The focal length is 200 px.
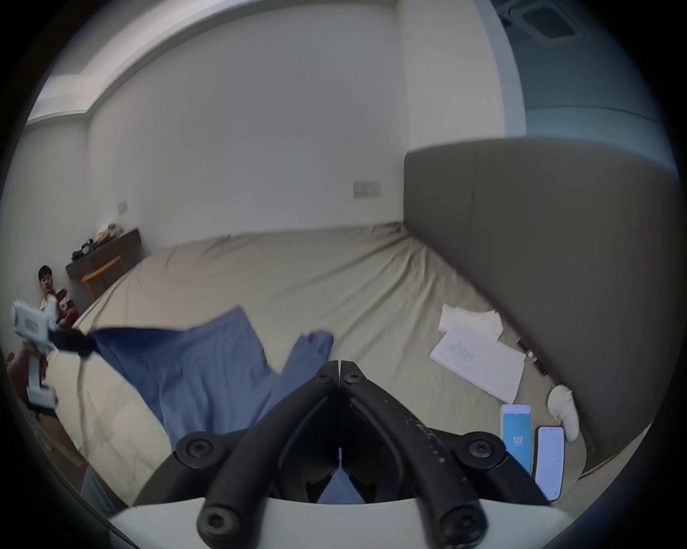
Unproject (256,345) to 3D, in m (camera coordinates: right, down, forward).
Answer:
(-0.207, 0.168, 0.439)

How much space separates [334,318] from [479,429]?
0.416m

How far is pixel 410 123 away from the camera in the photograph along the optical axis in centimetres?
96.4

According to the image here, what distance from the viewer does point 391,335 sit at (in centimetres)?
45.3

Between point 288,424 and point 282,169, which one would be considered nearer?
point 288,424

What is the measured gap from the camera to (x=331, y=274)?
72.7 centimetres

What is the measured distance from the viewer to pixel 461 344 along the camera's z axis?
393 millimetres

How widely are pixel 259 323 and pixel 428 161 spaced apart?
3.003 ft

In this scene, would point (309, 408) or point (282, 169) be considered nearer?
point (309, 408)

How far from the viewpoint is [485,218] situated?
0.481 meters

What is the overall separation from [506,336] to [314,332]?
48.8cm

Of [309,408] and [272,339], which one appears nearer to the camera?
[309,408]

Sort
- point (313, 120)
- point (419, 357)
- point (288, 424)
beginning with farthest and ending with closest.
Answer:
point (313, 120) → point (419, 357) → point (288, 424)

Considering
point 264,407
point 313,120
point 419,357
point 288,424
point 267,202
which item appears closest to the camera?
point 288,424

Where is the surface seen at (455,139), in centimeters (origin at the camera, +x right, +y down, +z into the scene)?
(44.8, -54.1, 61.3)

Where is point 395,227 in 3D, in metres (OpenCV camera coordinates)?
(0.322, -0.301, 1.219)

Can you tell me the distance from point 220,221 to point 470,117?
1534 millimetres

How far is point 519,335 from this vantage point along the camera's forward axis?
1.237ft

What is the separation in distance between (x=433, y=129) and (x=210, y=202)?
1.428 m

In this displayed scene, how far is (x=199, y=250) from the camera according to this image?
1081 millimetres

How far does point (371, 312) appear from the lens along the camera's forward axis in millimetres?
529

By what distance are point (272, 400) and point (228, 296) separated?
0.435 m

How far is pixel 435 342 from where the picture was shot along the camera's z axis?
416 mm
